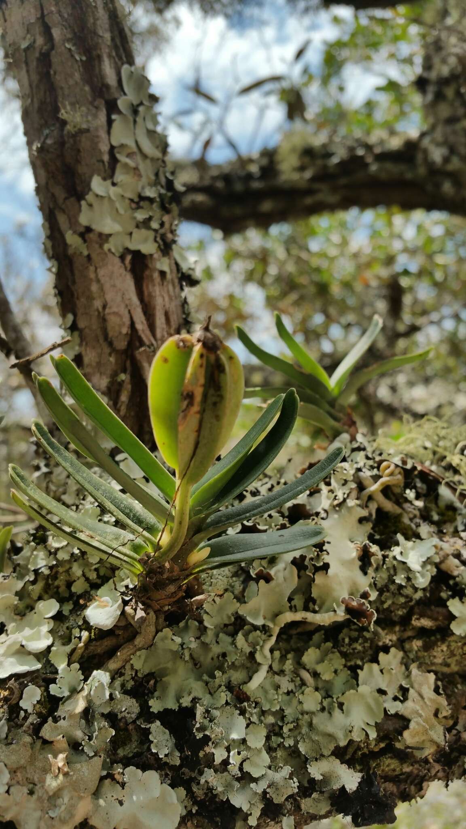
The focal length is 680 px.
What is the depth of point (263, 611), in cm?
21.8
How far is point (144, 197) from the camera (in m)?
0.283
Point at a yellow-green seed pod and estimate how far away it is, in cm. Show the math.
Position in the image: (208, 404)
Edge pixels: (193, 482), (220, 340)
Apparent size = sqrt((220 - 193)^2 + (482 - 340)^2) = 145 px
Real size ≈ 3.6 cm
Distance = focal length * real size / apparent size = 680 * 3.6 / 145 = 16.9 cm
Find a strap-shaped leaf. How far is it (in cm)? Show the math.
Position in the image: (95, 448)
Edge pixels: (36, 381), (165, 520)
Apparent size = sqrt((165 - 36)^2 + (520 - 381)^2) = 190 px
Real size ≈ 5.5 cm
Distance = focal length * real size / apparent size = 680 * 5.5 / 190 = 19.7 cm
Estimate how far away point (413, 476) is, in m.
0.259
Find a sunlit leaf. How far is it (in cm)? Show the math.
Position in the image: (113, 425)
Edge pixels: (53, 359), (172, 496)
Apparent size = sqrt((172 - 53)^2 + (496 - 359)^2) = 181 px
Real size ≈ 5.3 cm
Distance = focal length * real size / apparent size = 680 * 5.3 / 181 = 19.9 cm
